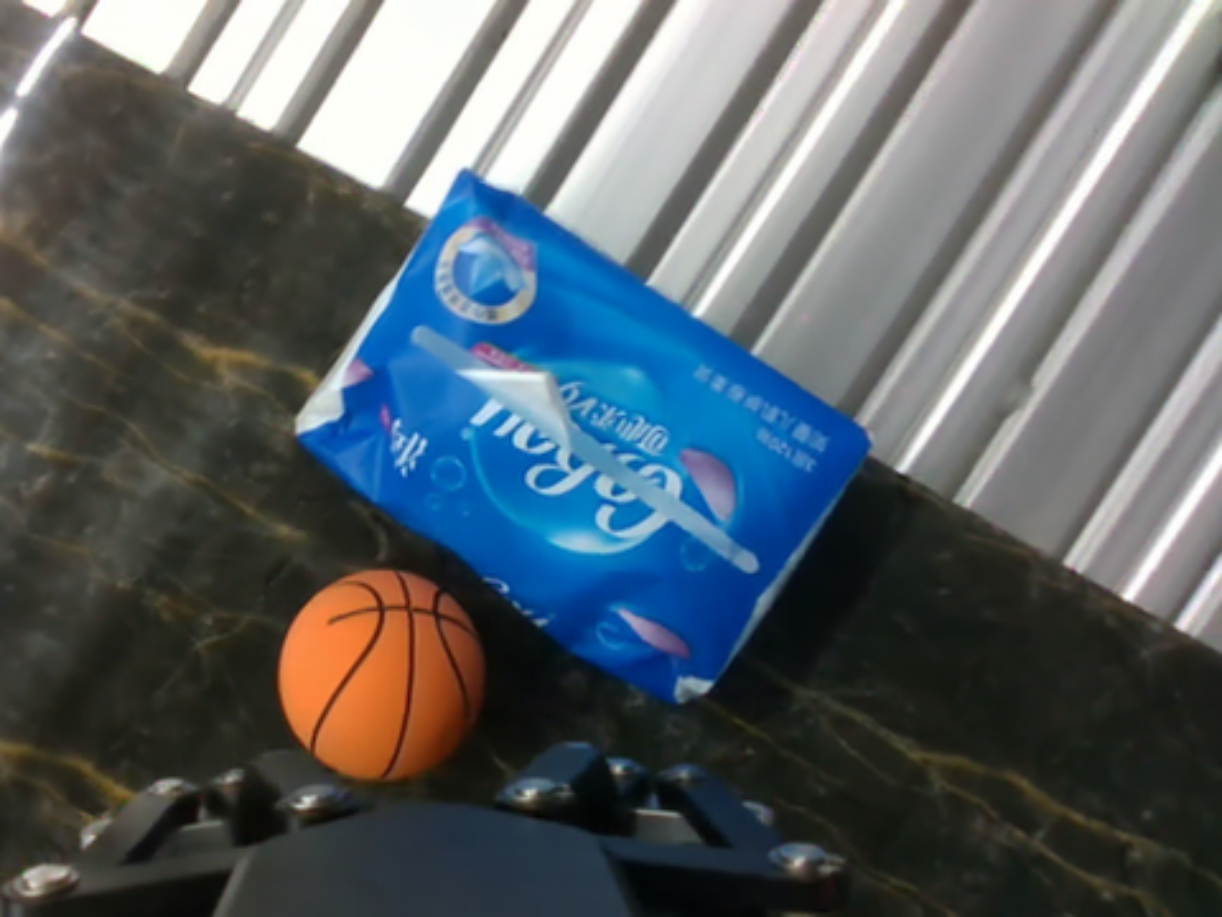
From the camera's view, which side of the packet located at (586, 469) faces away from the ball located at (383, 673), right or left, so a sideways reach there won't hit the ball located at (383, 673)? right
Asked to hand over the left-hand one of the two as seen in the picture, which would you give, the packet located at (586, 469) or the ball located at (383, 673)? the ball
Counting pixel rows from the top of the image, which of the packet located at (586, 469) or the ball located at (383, 673) has the higher row index? the ball
